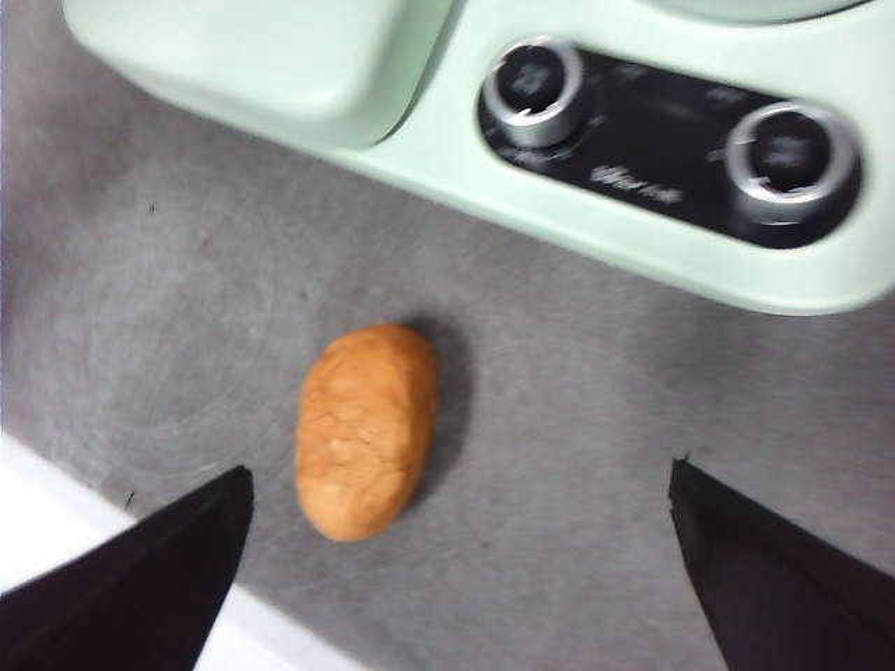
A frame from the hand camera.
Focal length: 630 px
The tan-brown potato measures 5.5 cm across.
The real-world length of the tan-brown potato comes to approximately 8.7 cm.
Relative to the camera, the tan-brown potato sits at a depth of 25.1 cm.
